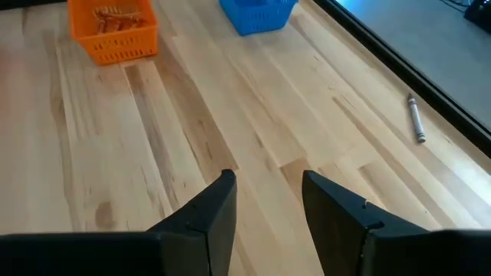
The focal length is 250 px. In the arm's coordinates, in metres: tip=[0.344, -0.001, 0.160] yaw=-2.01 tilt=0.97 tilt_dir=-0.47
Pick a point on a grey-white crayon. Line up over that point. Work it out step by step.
Grey-white crayon: pixel (413, 107)
Going straight down, the gripper lands at: (253, 253)
Offset right in the picture ≈ 0.244 m
Offset up in the picture ≈ 0.207 m
Picture right, in the arm's axes = (cos(yaw), sin(yaw)) = (cos(-2.01), sin(-2.01)) = (-0.425, -0.905)
Picture up, in the arm's axes = (-sin(yaw), cos(yaw)) = (0.905, -0.425)
Move = offset right × picture right + offset up × picture up = 0.244 × (-0.425, -0.905) + 0.207 × (0.905, -0.425) = (0.084, -0.309) m
Target = tip + move = (0.344, -0.001) + (0.084, -0.309) = (0.428, -0.310) m
Length of the move = √(0.084² + (-0.309)²) = 0.320 m
Already lined up (within 0.02 m)? 0.320 ≥ 0.02, so no
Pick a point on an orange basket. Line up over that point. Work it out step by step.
Orange basket: pixel (128, 44)
Going straight down, the gripper lands at: (253, 253)
Offset right in the picture ≈ -0.186 m
Offset up in the picture ≈ 0.273 m
Picture right, in the arm's axes = (cos(yaw), sin(yaw)) = (cos(-2.01), sin(-2.01)) = (-0.425, -0.905)
Picture up, in the arm's axes = (-sin(yaw), cos(yaw)) = (0.905, -0.425)
Move = offset right × picture right + offset up × picture up = -0.186 × (-0.425, -0.905) + 0.273 × (0.905, -0.425) = (0.326, 0.052) m
Target = tip + move = (0.344, -0.001) + (0.326, 0.052) = (0.670, 0.051) m
Length of the move = √(0.326² + 0.052²) = 0.330 m
Already lined up (within 0.02 m)? 0.330 ≥ 0.02, so no
